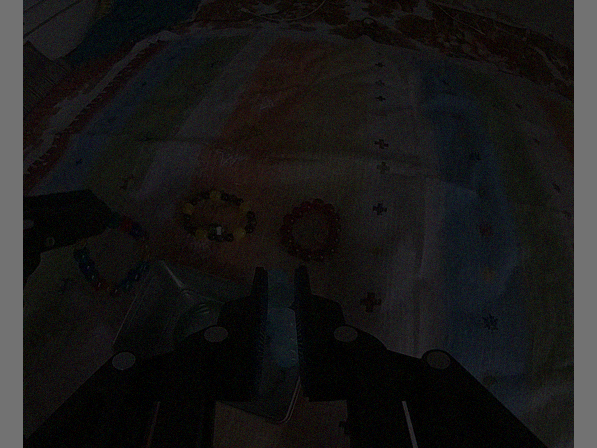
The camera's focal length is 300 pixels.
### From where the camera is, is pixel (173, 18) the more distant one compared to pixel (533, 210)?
yep

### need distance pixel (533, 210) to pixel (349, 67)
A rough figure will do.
0.41 m

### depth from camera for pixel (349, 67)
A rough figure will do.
0.51 m

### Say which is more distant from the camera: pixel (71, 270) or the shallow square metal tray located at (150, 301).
pixel (71, 270)

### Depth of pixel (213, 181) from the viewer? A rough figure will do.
0.36 m

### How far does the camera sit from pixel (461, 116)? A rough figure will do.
0.44 m

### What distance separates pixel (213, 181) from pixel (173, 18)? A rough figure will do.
0.70 m

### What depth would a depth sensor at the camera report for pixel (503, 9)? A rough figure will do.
0.61 m

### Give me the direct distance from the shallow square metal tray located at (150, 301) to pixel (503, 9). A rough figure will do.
1.18 m

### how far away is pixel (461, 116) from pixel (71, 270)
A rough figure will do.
0.62 m

